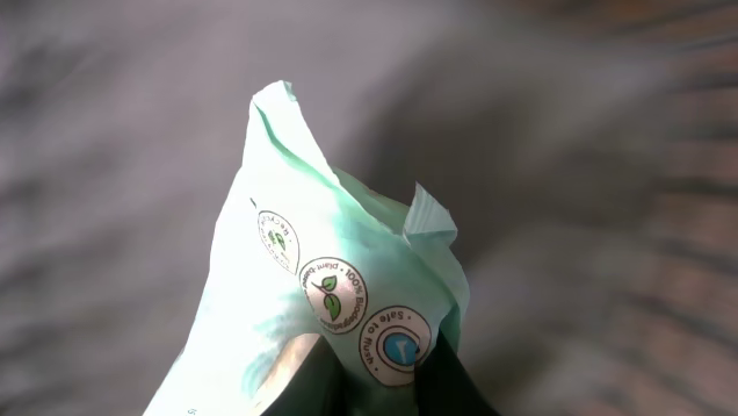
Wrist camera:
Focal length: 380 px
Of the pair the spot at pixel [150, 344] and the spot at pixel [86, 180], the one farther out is the spot at pixel [150, 344].
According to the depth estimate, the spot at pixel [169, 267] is 16.3 centimetres from the camera.
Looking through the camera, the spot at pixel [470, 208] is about 18.5 centimetres away.
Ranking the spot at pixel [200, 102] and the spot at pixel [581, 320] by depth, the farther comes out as the spot at pixel [581, 320].
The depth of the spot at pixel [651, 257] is 21.7 centimetres.
